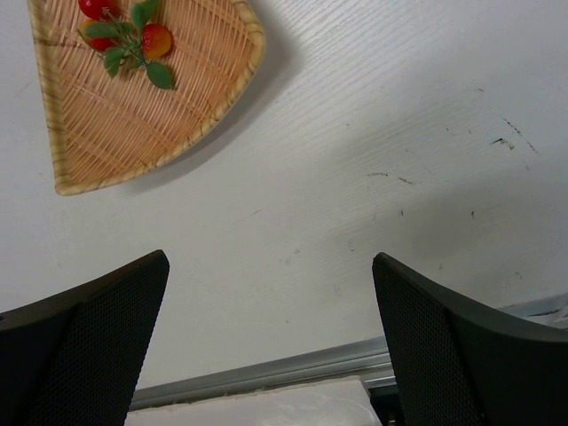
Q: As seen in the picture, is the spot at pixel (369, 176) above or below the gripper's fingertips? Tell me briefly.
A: In the picture, the spot at pixel (369, 176) is above the gripper's fingertips.
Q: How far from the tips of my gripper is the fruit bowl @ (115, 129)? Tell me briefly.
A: About 24.6 cm.
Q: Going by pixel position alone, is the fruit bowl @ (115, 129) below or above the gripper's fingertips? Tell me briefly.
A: In the shot, the fruit bowl @ (115, 129) is above the gripper's fingertips.
